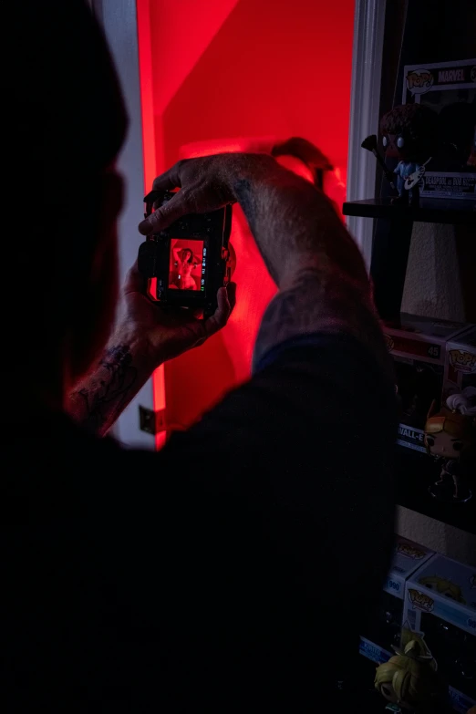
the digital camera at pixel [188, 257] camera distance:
104.9 centimeters
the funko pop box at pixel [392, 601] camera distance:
108.4 centimeters
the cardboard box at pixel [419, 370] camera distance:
100.2 centimeters
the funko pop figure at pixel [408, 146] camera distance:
91.5 centimeters
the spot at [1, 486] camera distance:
59.6 centimeters
